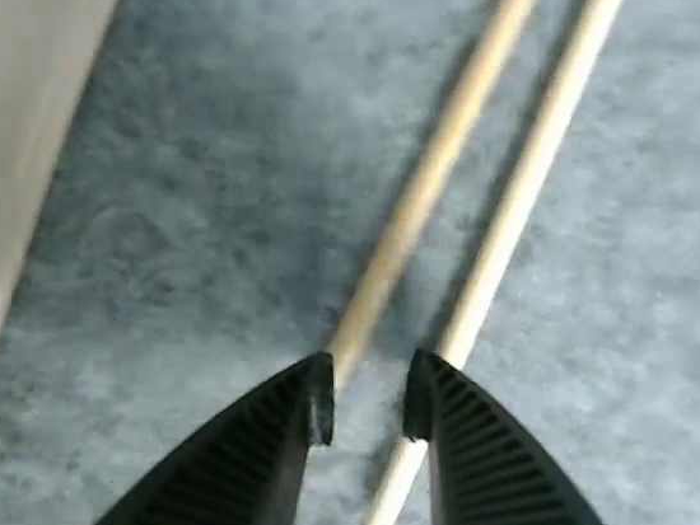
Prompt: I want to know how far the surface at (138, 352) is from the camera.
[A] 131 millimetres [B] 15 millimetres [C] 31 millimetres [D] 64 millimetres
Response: [A]

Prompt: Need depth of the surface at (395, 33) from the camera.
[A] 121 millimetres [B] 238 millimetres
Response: [A]

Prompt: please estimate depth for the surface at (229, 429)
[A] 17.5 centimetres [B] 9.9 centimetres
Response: [B]

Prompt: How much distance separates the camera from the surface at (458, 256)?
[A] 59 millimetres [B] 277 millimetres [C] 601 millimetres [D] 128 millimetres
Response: [D]

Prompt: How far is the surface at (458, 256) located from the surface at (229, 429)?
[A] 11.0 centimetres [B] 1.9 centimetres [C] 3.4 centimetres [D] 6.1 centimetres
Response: [D]

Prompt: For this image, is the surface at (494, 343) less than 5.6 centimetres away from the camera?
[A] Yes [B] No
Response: [B]

